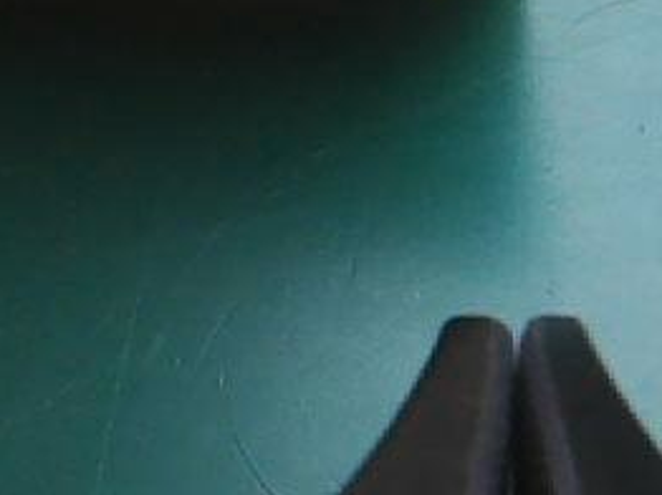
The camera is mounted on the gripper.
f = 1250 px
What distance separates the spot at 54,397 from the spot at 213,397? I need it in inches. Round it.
1
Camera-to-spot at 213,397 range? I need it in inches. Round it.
9
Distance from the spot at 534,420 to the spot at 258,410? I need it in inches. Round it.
5
